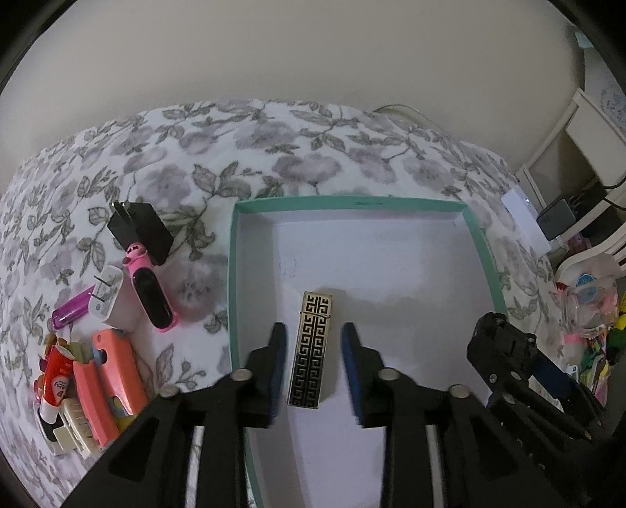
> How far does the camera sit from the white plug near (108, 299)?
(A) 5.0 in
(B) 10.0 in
A
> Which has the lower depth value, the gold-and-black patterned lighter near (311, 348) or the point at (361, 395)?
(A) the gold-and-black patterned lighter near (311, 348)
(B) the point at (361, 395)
B
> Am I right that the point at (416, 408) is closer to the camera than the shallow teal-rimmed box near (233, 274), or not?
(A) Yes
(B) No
A
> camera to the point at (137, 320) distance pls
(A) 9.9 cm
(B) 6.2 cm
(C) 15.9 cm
C
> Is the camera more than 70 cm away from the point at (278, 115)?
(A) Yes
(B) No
B
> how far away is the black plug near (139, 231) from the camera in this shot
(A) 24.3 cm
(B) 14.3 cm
B
